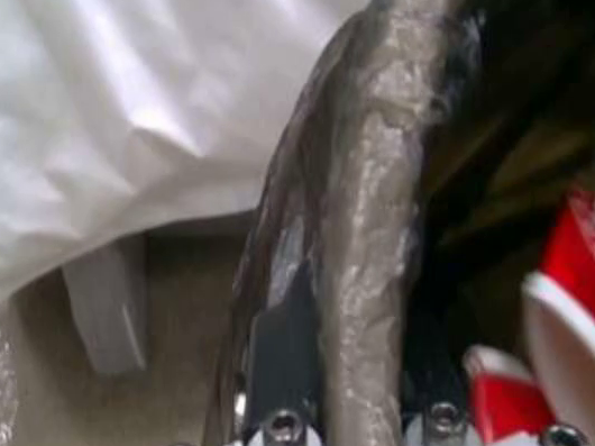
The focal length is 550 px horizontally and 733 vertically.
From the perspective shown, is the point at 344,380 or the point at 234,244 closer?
the point at 344,380

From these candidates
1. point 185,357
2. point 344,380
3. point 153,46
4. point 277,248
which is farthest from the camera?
point 185,357

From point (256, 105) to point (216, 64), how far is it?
0.101 feet

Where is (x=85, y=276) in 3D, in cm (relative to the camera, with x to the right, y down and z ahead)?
(-18.3, 3.5, 46.8)

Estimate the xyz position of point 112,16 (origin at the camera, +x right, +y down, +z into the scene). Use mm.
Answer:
(-101, -84, 302)

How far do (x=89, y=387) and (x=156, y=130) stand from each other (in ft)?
1.049

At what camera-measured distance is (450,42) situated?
118 mm

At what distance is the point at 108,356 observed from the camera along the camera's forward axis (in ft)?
1.751

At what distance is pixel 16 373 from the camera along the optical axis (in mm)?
568

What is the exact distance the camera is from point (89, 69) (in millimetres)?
306

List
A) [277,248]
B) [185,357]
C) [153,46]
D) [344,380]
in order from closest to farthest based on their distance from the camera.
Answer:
[344,380], [277,248], [153,46], [185,357]

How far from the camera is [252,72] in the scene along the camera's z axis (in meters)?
0.331

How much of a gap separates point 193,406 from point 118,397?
0.080 metres

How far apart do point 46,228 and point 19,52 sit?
0.267ft

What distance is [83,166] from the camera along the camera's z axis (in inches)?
12.83

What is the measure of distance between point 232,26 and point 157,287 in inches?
13.62

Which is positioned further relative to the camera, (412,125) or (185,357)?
(185,357)

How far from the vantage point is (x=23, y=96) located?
0.309 metres

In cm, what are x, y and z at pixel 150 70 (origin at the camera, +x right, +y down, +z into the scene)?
(-8.4, -6.5, 31.6)

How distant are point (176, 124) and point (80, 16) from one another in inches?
2.67

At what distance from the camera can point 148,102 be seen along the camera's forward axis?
12.59 inches

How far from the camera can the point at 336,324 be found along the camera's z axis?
103 millimetres
